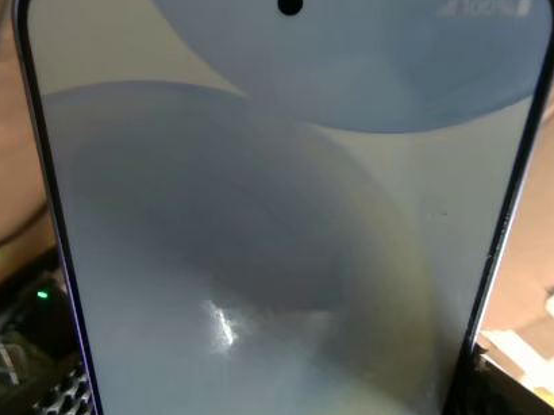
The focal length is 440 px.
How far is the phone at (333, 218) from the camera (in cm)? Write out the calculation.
Actual span ≈ 7.6 cm
Endpoints: (54, 218), (510, 218)
Span in pixels = 510 - 54 = 456 px
Distance = focal length · actual span / span in pixels = 440 · 7.6 / 456 = 7.3 cm
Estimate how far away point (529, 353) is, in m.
0.94
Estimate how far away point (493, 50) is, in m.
0.06
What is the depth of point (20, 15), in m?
0.06
